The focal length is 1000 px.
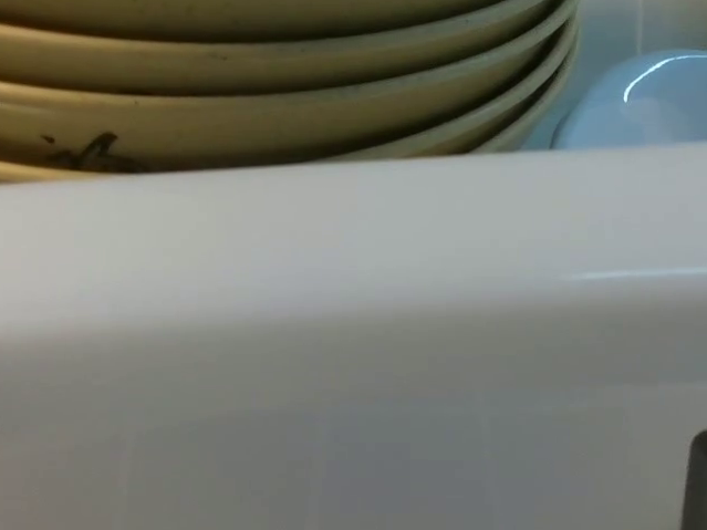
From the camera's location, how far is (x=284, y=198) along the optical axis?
137mm

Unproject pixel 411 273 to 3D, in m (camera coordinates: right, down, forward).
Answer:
(0.007, 0.001, 0.127)

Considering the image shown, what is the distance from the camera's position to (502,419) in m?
0.139

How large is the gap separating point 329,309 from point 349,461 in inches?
1.21

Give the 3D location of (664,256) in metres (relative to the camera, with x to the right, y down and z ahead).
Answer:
(0.040, -0.001, 0.126)

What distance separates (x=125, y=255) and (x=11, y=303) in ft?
0.049

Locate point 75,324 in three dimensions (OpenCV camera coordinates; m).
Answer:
(-0.034, 0.007, 0.126)

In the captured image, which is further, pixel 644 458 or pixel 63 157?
pixel 63 157

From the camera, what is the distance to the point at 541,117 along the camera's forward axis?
27.0cm

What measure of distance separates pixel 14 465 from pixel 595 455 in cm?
8.3

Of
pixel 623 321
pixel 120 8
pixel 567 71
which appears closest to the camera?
pixel 623 321

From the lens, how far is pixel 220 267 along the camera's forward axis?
0.129 meters

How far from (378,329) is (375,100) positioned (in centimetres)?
10.8

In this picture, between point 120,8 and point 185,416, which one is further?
point 120,8

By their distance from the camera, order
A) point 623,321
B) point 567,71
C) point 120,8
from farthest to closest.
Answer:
point 567,71 > point 120,8 > point 623,321

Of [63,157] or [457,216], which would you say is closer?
[457,216]

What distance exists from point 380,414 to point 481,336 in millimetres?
20

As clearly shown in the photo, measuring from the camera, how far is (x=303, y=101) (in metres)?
0.217

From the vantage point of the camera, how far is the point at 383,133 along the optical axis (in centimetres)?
23.4

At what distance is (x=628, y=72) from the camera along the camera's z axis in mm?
282

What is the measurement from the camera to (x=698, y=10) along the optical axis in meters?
0.485

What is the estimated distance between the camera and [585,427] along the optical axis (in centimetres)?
14.1
